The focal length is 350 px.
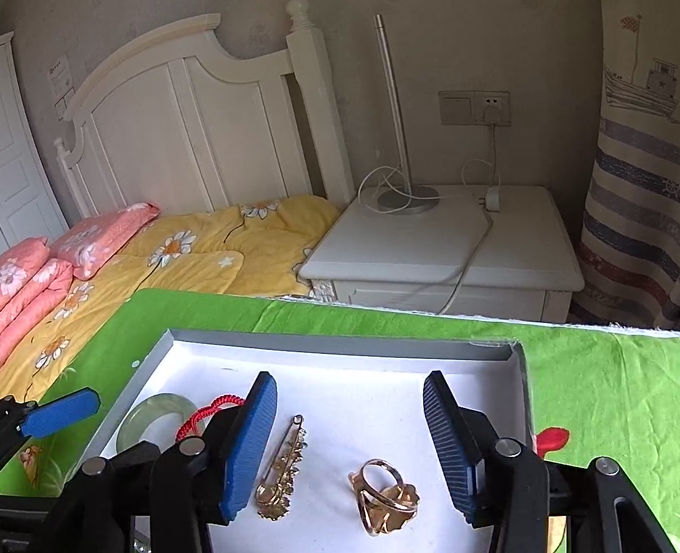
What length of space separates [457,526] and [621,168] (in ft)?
1.91

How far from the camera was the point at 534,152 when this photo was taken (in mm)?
723

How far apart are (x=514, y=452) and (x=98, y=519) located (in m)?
0.10

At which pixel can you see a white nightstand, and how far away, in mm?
(460, 256), 582 mm

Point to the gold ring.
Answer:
(384, 495)

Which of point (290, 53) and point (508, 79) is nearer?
point (508, 79)

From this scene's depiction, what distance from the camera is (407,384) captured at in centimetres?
22.2

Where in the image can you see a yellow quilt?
(213, 256)

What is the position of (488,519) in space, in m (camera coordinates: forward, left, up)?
(0.059, -0.034, -0.055)

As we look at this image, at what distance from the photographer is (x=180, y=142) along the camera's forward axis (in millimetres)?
1031

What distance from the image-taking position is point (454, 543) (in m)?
0.13

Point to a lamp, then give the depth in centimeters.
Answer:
(395, 116), 73.6 centimeters

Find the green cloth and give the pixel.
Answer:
(657,403)

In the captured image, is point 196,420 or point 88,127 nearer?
point 196,420

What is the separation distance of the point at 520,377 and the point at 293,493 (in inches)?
5.92

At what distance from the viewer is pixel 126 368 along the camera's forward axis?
0.997 ft

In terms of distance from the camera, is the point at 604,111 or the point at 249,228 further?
the point at 249,228

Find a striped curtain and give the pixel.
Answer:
(657, 194)

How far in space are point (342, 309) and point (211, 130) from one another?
0.92 m

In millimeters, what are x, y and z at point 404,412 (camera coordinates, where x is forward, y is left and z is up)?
(206, -41, -86)

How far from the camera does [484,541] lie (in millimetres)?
126

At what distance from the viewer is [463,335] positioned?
0.25 meters

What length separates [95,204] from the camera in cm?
141.7
